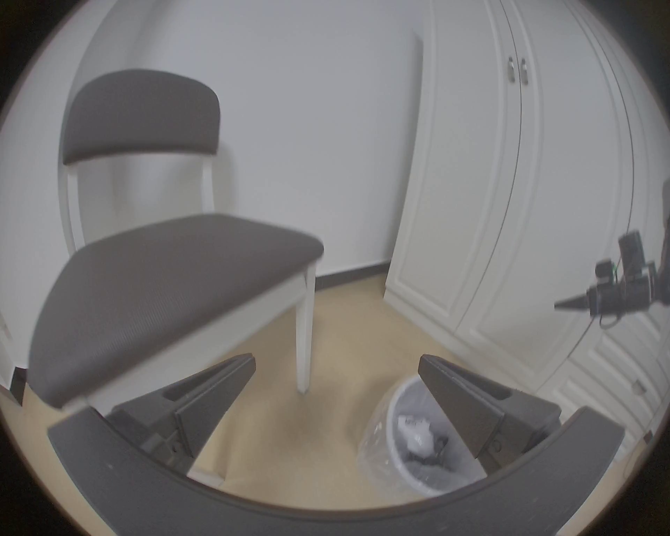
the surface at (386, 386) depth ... 491 millimetres
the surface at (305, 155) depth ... 609 millimetres
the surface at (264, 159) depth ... 540 millimetres
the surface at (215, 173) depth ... 472 millimetres
